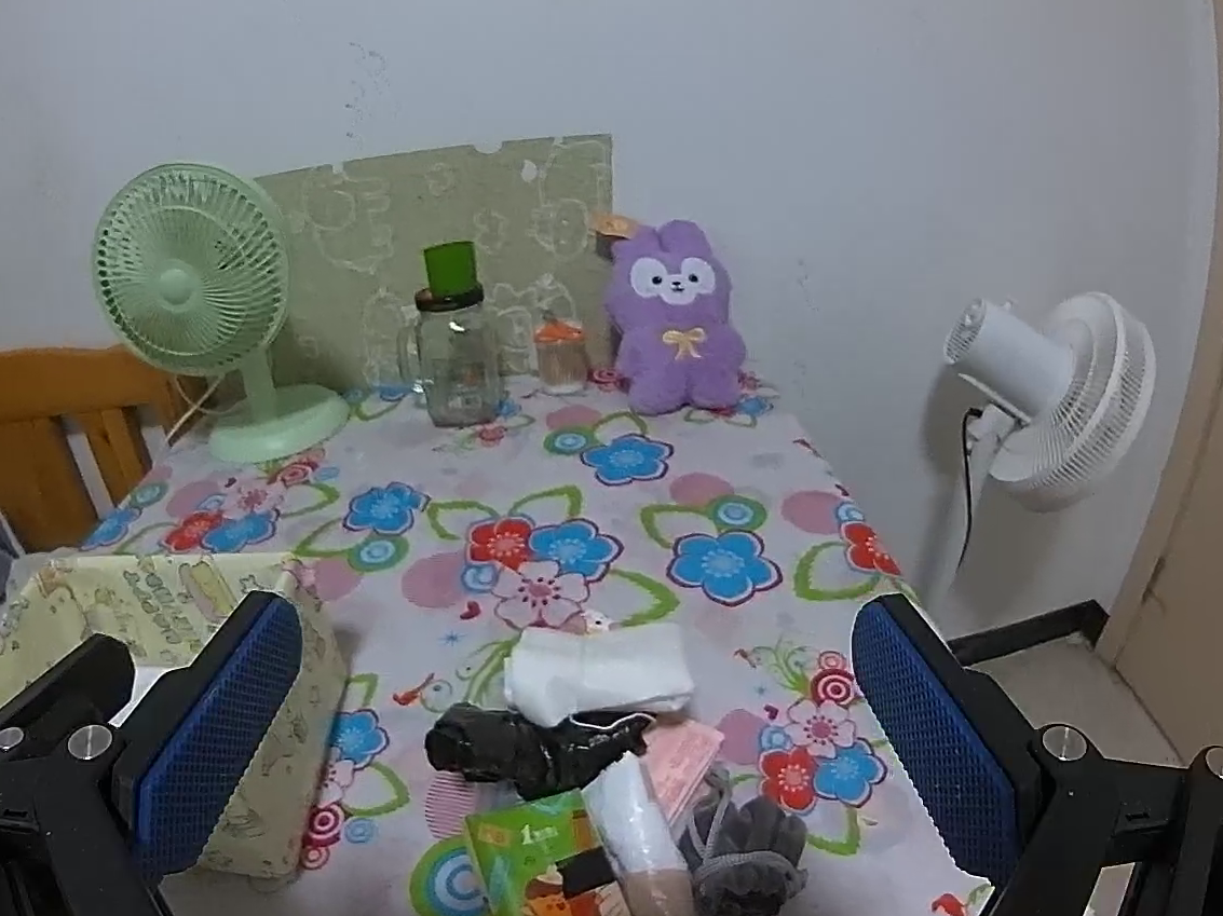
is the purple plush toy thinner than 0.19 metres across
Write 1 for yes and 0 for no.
1
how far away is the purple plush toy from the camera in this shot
The depth at the purple plush toy is 0.691 metres.
